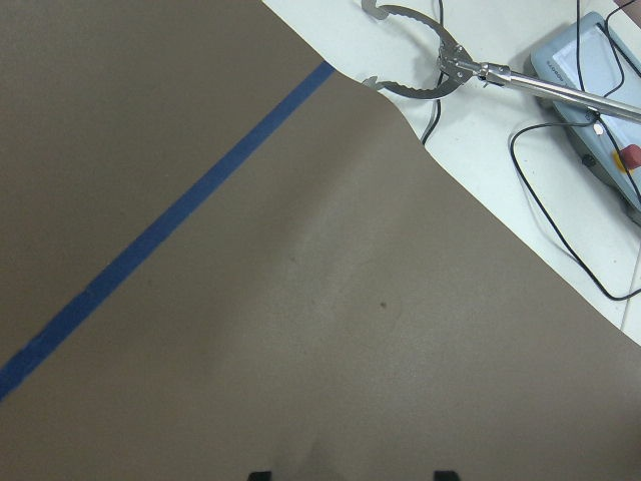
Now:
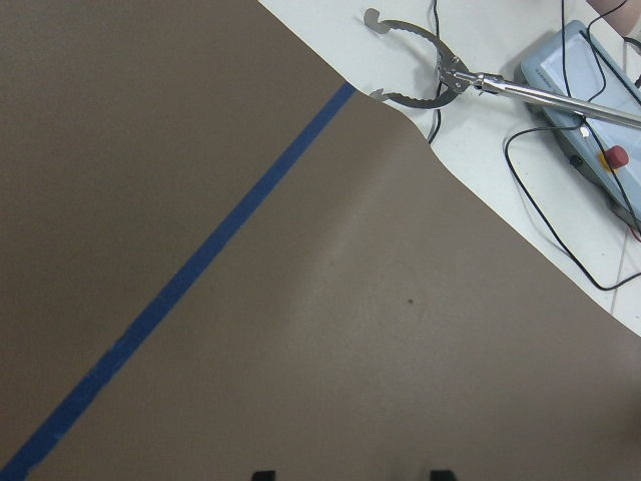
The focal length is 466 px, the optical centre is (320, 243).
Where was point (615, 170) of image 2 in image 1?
[630, 171]
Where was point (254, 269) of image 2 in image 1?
[202, 262]
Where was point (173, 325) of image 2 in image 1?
[100, 322]
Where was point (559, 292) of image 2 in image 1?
[557, 299]
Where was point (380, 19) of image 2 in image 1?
[378, 4]
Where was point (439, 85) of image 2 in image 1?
[440, 75]
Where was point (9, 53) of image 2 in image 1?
out of view
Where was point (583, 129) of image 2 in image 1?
[596, 126]
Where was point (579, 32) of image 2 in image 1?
[596, 24]
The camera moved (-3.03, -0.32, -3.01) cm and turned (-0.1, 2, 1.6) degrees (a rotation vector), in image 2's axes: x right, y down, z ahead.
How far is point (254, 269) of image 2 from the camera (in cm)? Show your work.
In image 1: (202, 262)
Lens distortion: small
With the camera's turn undone = (202, 262) rotated by (0.1, -2, -1.6) degrees = (185, 265)
Disparity in x = 185 - 254 = -69 px
Pixels from centre = 185 - 320 = -135 px
Depth = (focal length * move right - pixels from centre * move ahead) / disparity = (466 * (-3.03) - (-135) * (-3.01)) / (-69) = (-1411.98 - 406.35) / (-69) = -1818.33 / (-69) = 26.4 cm
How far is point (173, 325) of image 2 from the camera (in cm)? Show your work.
In image 1: (100, 322)
Lens distortion: small
With the camera's turn undone = (100, 322) rotated by (0.1, -2, -1.6) degrees = (82, 329)
Disparity in x = 82 - 173 = -91 px
Pixels from centre = 82 - 320 = -238 px
Depth = (focal length * move right - pixels from centre * move ahead) / disparity = (466 * (-3.03) - (-238) * (-3.01)) / (-91) = (-1411.98 - 716.38) / (-91) = -2128.36 / (-91) = 23.4 cm
